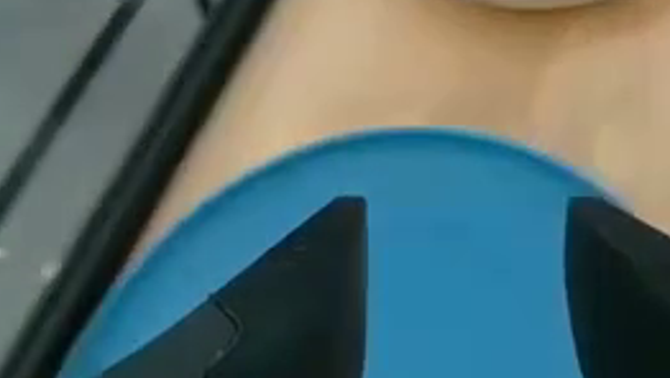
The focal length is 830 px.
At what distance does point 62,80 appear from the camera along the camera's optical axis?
6.024 ft

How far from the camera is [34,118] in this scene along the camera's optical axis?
5.941ft

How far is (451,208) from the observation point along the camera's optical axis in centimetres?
33.4

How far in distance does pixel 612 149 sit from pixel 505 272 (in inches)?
2.72

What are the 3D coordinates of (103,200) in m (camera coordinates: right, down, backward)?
(-0.109, 0.004, -0.403)

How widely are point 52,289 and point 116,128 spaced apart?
1.358 meters

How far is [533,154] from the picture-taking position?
320mm

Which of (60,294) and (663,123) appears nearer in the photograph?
(663,123)

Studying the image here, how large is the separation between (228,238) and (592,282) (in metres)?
0.284

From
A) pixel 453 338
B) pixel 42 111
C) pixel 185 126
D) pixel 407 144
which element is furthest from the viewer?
pixel 42 111

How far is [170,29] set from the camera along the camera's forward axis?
69.77 inches

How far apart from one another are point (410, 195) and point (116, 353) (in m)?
0.141

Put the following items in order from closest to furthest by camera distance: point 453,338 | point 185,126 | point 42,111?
point 453,338
point 185,126
point 42,111

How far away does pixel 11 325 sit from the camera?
1.568 metres

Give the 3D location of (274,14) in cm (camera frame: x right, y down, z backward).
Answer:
(-3.2, -9.4, -43.9)

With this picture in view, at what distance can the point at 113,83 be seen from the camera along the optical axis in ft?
5.787

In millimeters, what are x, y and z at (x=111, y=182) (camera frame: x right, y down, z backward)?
(-106, -4, -407)

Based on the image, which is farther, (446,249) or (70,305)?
(70,305)

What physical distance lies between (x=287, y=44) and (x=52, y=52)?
5.288ft

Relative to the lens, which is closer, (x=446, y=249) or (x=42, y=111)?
(x=446, y=249)

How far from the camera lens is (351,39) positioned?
41.1cm

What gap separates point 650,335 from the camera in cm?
8.1

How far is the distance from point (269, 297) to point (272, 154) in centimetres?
32.0
